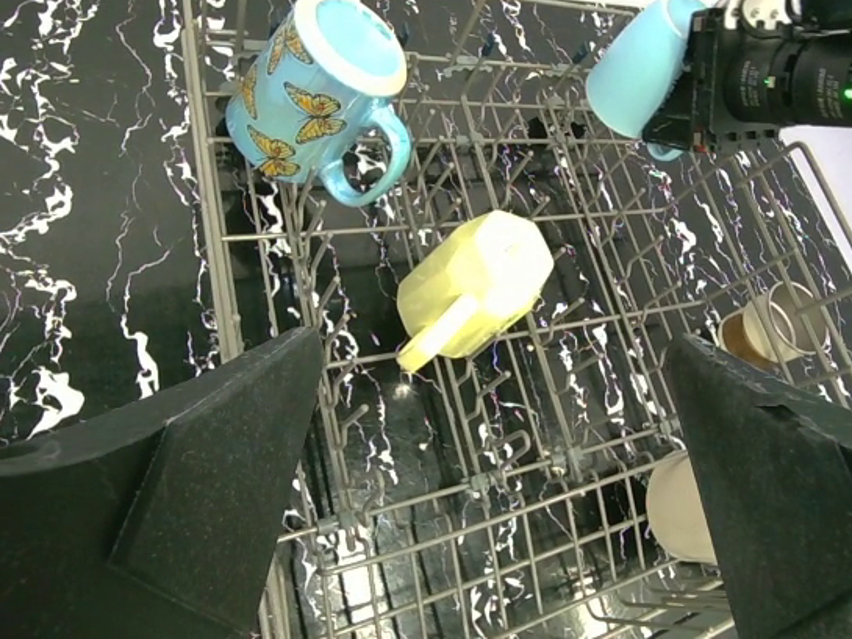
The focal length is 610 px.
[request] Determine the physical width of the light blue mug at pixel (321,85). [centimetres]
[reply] 11.4 centimetres or so.
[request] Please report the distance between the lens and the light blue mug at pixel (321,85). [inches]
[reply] 15.0 inches.
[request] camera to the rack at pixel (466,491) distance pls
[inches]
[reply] Approximately 19.1 inches.
